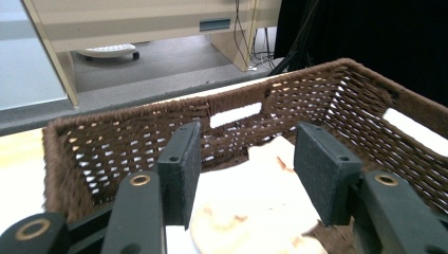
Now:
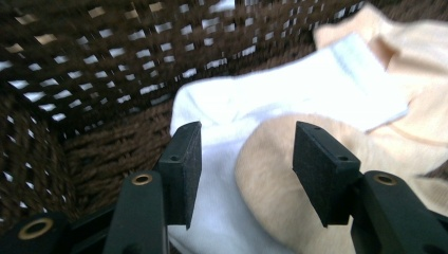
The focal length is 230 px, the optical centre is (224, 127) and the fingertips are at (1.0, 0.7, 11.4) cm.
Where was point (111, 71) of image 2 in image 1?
[130, 160]
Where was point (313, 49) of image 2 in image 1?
[247, 158]
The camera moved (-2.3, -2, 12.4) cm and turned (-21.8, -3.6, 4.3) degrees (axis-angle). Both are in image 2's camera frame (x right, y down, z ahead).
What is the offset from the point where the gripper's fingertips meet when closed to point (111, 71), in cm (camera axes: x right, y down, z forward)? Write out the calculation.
In image 1: (130, 160)
Lens distortion: small
With the camera's turn undone = (130, 160) rotated by (21.8, 3.6, -4.3) degrees = (145, 78)
Parallax in x = 145 − 111 = 34 px
Pixels from centre = 145 − 224 = -79 px
Depth = (focal length × move right − pixels from centre × move ahead) ÷ parallax = (230 × (-2.3) − (-79) × 12.4) ÷ 34 = (-529 − (-979.6)) ÷ 34 = 450.6 ÷ 34 = 13.3 cm
Right of the camera = (x − centre x) × depth ÷ focal length = (111 − 224) × 13.3 ÷ 230 = -6.5 cm
Down from the camera = (y − centre y) × depth ÷ focal length = (71 − 127) × 13.3 ÷ 230 = -3.2 cm
Offset = (right, down, depth) − fingertips = (-6.5, -3.2, 13.3) − (1.0, 0.7, 11.4) = (-7.5, -3.9, 1.9) cm
If I closed now, would that point be between the fingertips? no
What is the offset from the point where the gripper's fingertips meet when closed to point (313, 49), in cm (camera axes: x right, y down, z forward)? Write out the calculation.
In image 1: (247, 158)
Lens distortion: small
With the camera's turn undone = (247, 158) rotated by (21.8, 3.6, -4.3) degrees = (262, 67)
Parallax in x = 262 − 313 = -51 px
Pixels from centre = 262 − 224 = 38 px
Depth = (focal length × move right − pixels from centre × move ahead) ÷ parallax = (230 × (-2.3) − 38 × 12.4) ÷ (-51) = (-529 − 471.2) ÷ (-51) = -1000.2 ÷ (-51) = 19.6 cm
Right of the camera = (x − centre x) × depth ÷ focal length = (313 − 224) × 19.6 ÷ 230 = 7.6 cm
Down from the camera = (y − centre y) × depth ÷ focal length = (49 − 127) × 19.6 ÷ 230 = -6.6 cm
Offset = (right, down, depth) − fingertips = (7.6, -6.6, 19.6) − (1.0, 0.7, 11.4) = (6.6, -7.3, 8.2) cm
If I closed now, would that point be between the fingertips? no
